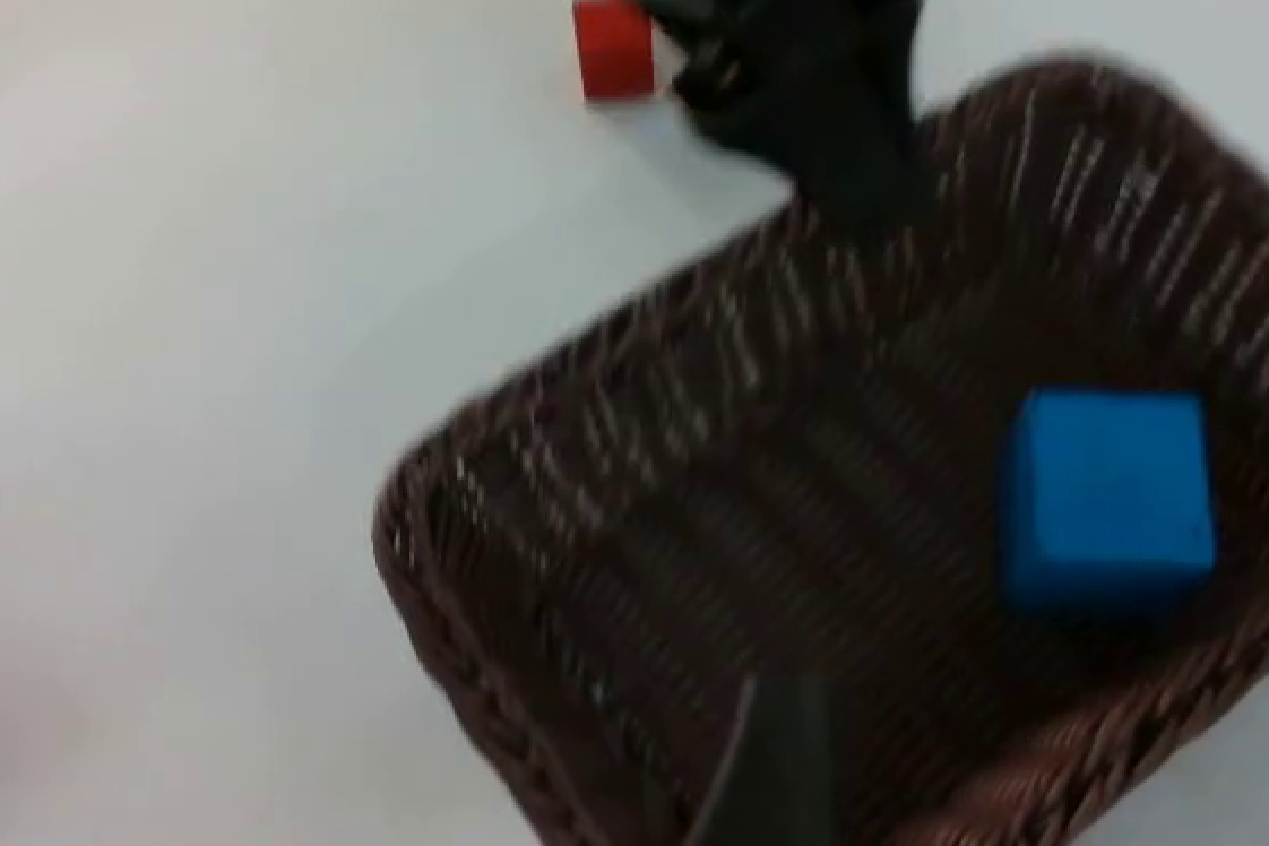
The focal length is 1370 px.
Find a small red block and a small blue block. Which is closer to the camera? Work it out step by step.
Small red block: at (614, 32), depth ≈ 52.5 cm
Small blue block: at (1107, 530), depth ≈ 39.1 cm
Compare the depths: 39.1 < 52.5
Closer to the camera: small blue block
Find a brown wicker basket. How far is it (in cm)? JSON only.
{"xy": [736, 485], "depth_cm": 45.8}
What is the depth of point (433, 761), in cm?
42.5
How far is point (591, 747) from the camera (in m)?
0.395
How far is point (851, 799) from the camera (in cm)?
41.0
